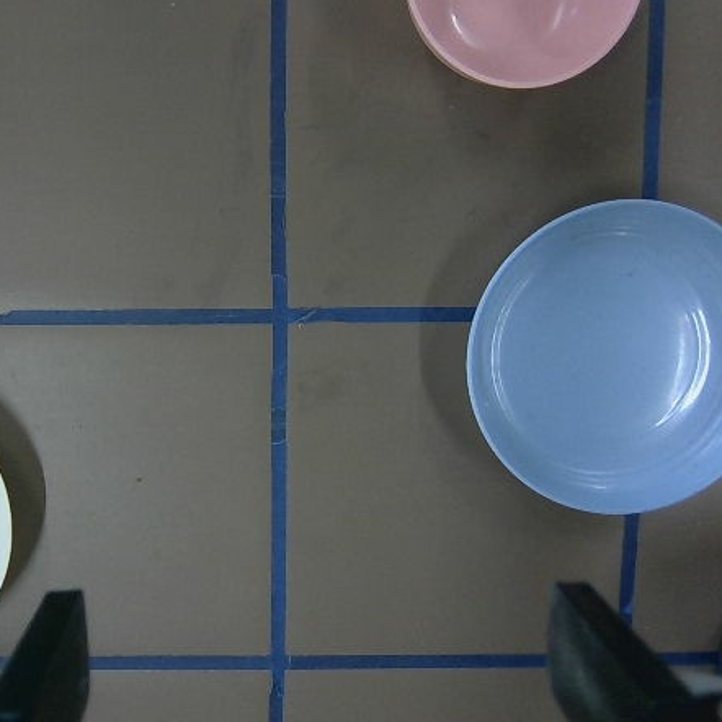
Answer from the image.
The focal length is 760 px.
Q1. Estimate the gripper-frame move that brings the fingertips to the blue plate at 621,347. A rough figure will do. Write numbers in words.
A1. right: twenty-three centimetres, up: one centimetre, forward: thirty-four centimetres

Q2. Estimate the gripper-frame move that brings the fingertips to the pink plate at 516,12. A rough figure will do. Write numbers in words.
A2. right: fifteen centimetres, up: twenty-two centimetres, forward: thirty-four centimetres

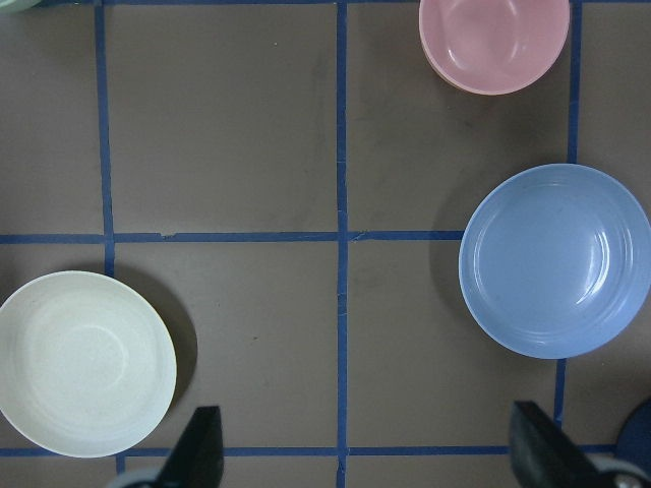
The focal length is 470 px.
Q3. Estimate the gripper-frame move that brings the fingertips to the pink plate at 489,46. A rough figure will do. Write numbers in words.
A3. right: fifteen centimetres, up: twenty-two centimetres, forward: thirty-four centimetres

Q4. Estimate the gripper-frame move that brings the fingertips to the blue plate at 554,254. A rough figure will do. Write numbers in words.
A4. right: twenty-three centimetres, up: one centimetre, forward: thirty-four centimetres

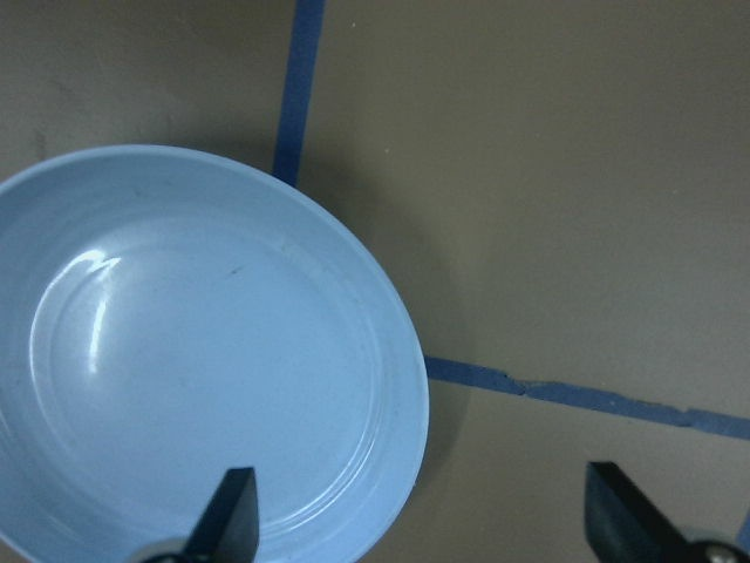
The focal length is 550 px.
Q5. Estimate the gripper-frame move that brings the fingertips to the blue plate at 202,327. A rough figure will do. Write numbers in words.
A5. left: eight centimetres, up: three centimetres, forward: seven centimetres

